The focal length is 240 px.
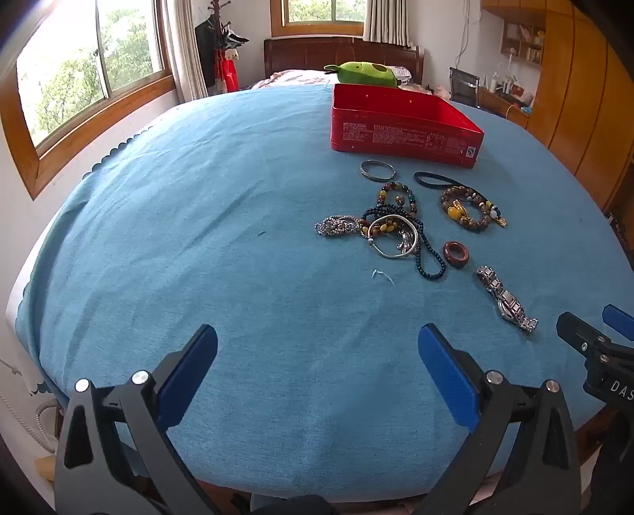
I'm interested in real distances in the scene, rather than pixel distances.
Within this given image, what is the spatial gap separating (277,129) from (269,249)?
29.8 cm

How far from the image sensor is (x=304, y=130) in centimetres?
39.5

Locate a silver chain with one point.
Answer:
(335, 226)

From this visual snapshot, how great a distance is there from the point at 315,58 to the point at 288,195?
2794 millimetres

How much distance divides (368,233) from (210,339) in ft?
0.57

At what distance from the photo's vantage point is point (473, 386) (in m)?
0.06

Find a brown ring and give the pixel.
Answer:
(457,254)

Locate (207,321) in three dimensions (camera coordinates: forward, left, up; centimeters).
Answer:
(18.0, 9.0, -5.0)

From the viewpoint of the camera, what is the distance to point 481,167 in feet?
1.10

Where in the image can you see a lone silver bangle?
(377, 170)

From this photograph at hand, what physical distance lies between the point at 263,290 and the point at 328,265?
60 millimetres

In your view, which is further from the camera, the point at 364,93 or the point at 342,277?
the point at 364,93

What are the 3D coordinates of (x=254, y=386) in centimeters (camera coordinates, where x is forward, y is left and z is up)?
(15.0, 4.5, -8.8)

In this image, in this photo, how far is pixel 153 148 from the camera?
412 mm

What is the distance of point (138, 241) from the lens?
23.6cm

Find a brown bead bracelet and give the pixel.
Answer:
(472, 210)

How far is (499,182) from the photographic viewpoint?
312 millimetres

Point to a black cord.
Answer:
(432,180)

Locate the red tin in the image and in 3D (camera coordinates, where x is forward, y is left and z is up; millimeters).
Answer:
(404, 135), at (307, -126, 183)

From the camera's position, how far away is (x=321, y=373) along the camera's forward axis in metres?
0.16

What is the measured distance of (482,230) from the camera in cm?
24.1

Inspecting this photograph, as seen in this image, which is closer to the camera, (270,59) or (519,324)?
(519,324)

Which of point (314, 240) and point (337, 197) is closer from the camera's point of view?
point (314, 240)
